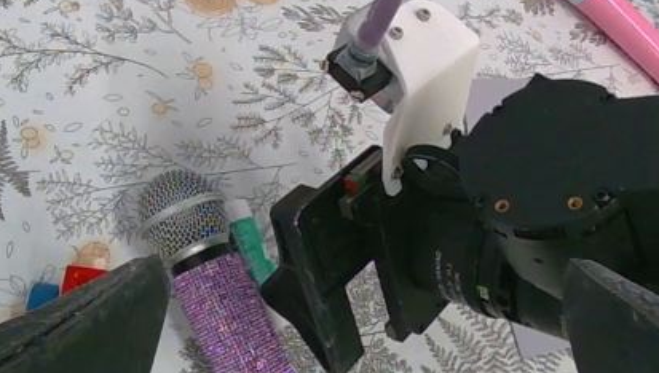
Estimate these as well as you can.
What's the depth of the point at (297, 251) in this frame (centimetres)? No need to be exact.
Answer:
around 29 centimetres
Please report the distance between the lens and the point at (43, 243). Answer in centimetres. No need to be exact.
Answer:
around 39 centimetres
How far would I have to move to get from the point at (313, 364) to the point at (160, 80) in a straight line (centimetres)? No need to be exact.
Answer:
around 21 centimetres
